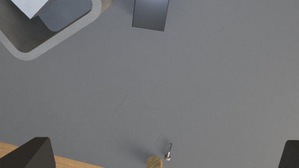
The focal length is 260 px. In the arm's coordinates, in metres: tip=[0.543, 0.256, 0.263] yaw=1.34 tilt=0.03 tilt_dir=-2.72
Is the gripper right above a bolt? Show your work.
Bolt: pixel (167, 155)
Where the gripper would land: (163, 30)
Error right in the picture ≈ 0.011 m
Error up in the picture ≈ -0.204 m
Picture right, in the arm's axes = (cos(yaw), sin(yaw)) = (cos(1.34), sin(1.34)) = (0.229, 0.973)
Picture up, in the arm's axes = (-sin(yaw), cos(yaw)) = (-0.973, 0.229)
Move = error right × picture right + error up × picture up = 0.011 × (0.229, 0.973) + (-0.204) × (-0.973, 0.229) = (0.201, -0.036) m
New position = tip + move = (0.543, 0.256) + (0.201, -0.036) = (0.744, 0.220) m
Length of the move = √(0.201² + (-0.036)²) = 0.204 m
Lined up (within 0.02 m)? 0.204 ≥ 0.02, so no
